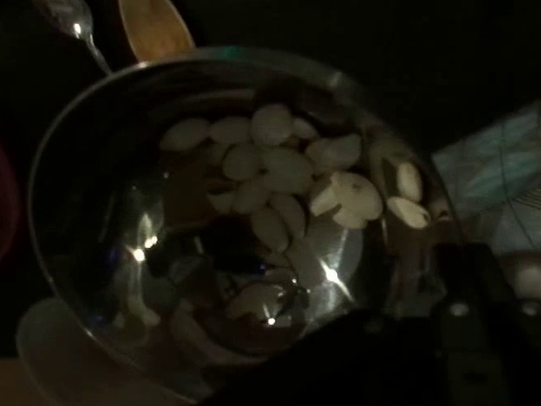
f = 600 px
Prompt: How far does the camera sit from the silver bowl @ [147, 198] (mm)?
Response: 205 mm.

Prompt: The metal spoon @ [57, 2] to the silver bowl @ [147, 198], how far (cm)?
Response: 30.1 cm.

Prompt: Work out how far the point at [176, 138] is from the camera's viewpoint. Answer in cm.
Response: 19.9 cm.

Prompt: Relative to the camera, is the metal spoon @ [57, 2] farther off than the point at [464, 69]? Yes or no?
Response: Yes.

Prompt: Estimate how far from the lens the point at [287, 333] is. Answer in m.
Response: 0.203 m.

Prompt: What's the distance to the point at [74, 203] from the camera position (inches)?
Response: 7.7 in.

